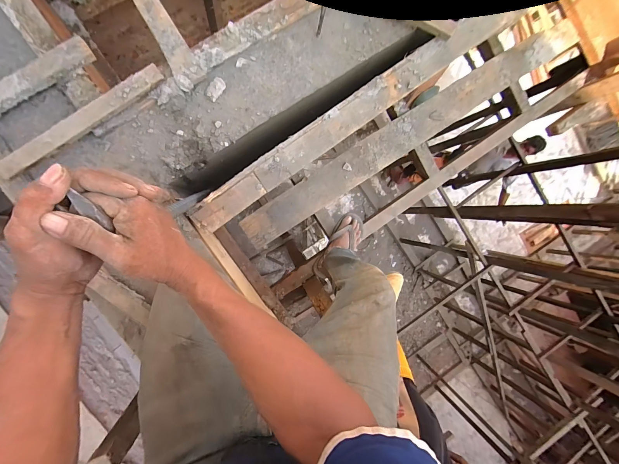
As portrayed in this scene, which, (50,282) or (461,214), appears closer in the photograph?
(50,282)

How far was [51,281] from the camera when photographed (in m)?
0.248

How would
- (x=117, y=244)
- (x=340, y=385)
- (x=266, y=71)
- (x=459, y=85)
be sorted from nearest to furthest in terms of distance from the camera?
(x=117, y=244), (x=340, y=385), (x=266, y=71), (x=459, y=85)

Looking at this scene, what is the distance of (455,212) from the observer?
240.8 centimetres

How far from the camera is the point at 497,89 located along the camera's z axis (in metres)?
1.096

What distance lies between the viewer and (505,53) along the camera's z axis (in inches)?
43.36

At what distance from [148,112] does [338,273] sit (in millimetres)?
605

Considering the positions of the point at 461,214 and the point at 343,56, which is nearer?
the point at 343,56

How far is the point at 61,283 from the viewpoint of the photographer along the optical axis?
0.256 meters

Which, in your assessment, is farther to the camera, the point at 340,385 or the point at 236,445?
the point at 236,445

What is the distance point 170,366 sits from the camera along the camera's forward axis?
0.440 m

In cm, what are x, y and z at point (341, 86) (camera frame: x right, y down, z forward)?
(7.3, -32.8, 64.3)

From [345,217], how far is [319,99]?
0.504 meters

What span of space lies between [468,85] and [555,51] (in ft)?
1.300

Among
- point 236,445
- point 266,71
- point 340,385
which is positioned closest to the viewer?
point 340,385

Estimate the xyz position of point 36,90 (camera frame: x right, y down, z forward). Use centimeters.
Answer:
(-52.5, -27.3, 55.0)

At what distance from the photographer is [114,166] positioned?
0.605 meters

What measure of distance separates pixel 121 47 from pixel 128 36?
7.2 centimetres

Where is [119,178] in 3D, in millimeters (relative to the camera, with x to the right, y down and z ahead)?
(-177, -50, 267)

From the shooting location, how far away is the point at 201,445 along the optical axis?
15.66 inches

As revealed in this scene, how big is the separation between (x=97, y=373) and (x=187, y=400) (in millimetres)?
1674

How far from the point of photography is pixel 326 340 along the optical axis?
534 mm

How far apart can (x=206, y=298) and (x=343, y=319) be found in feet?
1.168
